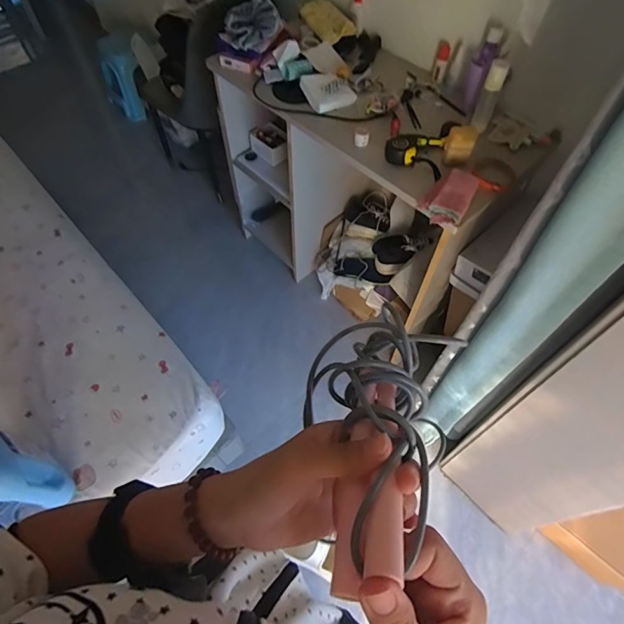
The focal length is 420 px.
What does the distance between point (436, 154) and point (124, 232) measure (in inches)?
59.39

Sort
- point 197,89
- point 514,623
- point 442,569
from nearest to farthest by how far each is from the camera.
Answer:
point 442,569
point 514,623
point 197,89

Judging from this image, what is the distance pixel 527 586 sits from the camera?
3.893 feet

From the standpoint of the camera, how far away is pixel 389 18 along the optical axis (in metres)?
1.185

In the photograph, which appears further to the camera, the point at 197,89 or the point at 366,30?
the point at 197,89

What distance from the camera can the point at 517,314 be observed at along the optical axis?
75.5 cm

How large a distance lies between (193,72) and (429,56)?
0.760 metres

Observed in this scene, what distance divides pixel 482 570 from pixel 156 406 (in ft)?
3.434

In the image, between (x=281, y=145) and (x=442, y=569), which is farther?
(x=281, y=145)

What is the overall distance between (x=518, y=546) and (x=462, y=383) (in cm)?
60.5

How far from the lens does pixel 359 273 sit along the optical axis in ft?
4.926

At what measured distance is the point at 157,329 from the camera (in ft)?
3.544

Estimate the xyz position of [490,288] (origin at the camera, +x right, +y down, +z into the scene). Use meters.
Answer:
(0.345, -0.046, 0.818)

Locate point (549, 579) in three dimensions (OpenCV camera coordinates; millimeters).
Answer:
(667, 751, 1185)

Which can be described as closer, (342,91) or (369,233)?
(342,91)

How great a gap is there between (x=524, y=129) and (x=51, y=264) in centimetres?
125.8

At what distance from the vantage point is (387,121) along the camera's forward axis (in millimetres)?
1039

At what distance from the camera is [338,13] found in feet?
3.843

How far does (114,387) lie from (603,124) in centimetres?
103.2

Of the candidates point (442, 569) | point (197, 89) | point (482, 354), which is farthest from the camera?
point (197, 89)

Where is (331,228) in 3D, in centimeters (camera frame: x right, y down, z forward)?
(7.3, -31.6, 159.7)

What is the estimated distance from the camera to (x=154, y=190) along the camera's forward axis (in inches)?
80.94

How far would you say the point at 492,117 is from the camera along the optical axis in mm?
1039
